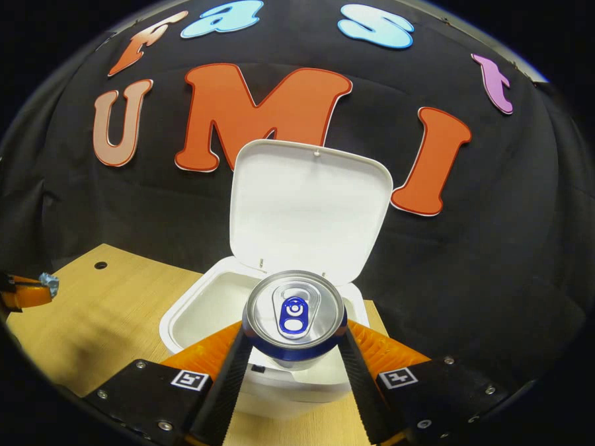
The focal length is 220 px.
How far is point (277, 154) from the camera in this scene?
0.233 metres

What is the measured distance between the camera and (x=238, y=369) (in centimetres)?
8.5

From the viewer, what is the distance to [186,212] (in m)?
0.504

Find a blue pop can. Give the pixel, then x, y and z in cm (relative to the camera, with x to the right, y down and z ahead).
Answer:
[293,316], at (-0.2, 5.8, 10.6)

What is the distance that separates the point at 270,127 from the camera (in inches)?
15.03

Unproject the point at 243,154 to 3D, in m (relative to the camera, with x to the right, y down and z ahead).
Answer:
(-0.063, -0.093, 0.235)

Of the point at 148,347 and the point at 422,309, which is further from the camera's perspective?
the point at 422,309

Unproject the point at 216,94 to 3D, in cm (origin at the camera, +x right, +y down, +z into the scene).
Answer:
(-16.5, -30.7, 34.4)

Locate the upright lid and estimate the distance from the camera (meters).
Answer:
[306,207], 0.253 meters

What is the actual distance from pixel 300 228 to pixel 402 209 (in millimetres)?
314

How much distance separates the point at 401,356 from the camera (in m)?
0.077

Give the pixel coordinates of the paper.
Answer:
[48,282]

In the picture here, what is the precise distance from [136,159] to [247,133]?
33.9 cm

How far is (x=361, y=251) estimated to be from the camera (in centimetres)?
25.7

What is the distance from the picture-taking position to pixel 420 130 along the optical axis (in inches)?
14.21

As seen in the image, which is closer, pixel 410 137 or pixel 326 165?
pixel 326 165

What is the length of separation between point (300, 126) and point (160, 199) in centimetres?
42.0

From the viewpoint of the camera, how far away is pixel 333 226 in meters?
0.255

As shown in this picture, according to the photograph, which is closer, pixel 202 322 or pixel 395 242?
pixel 202 322

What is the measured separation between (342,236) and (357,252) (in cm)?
3.0
